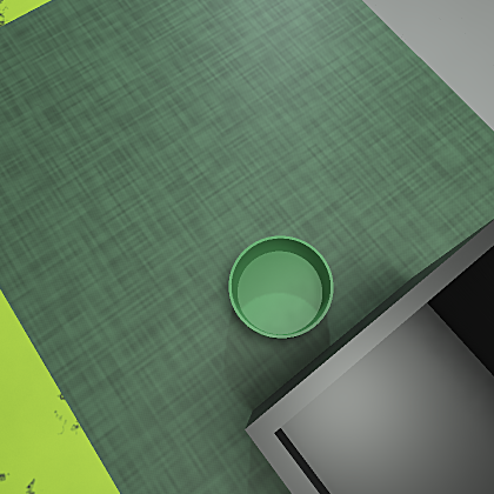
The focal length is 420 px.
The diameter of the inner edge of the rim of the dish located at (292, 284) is 6.9 centimetres.
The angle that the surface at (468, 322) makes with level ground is 90°.
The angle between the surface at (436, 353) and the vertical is 90°.
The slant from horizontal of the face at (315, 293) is 2°.
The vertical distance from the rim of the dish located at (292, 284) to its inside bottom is 2.1 centimetres.
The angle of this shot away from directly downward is 18°.
